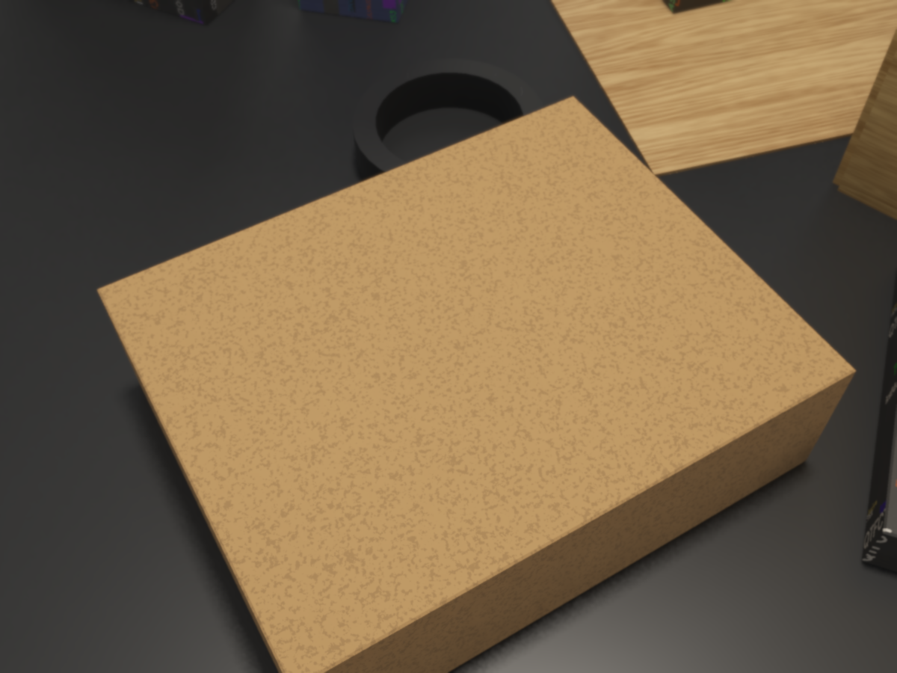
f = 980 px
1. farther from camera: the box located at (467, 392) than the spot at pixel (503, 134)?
no
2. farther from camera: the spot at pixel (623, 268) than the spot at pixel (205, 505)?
yes
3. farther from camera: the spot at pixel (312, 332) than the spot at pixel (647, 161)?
no
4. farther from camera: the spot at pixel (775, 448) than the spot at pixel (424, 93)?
no
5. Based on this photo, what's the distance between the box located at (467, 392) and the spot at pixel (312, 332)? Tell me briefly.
Around 64 mm, point to point.
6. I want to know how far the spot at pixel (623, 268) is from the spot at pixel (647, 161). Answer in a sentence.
The distance is about 148 mm.
